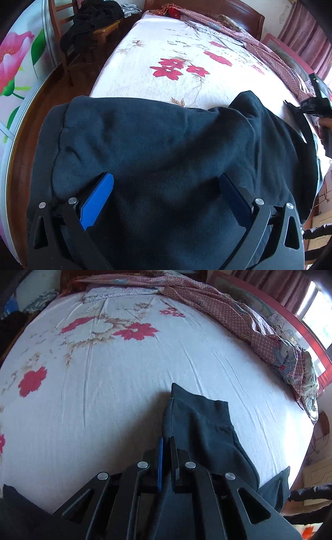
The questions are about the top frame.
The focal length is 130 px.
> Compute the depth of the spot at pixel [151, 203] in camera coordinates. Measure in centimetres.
About 9.4 centimetres from the camera.
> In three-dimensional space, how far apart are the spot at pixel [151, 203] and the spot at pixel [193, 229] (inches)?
That's roughly 1.6 inches.
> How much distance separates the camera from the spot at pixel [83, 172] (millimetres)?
It's 94 millimetres away.
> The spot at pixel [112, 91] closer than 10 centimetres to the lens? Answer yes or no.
no
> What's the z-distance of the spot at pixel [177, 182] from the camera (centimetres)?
It's roughly 10.4 centimetres from the lens.
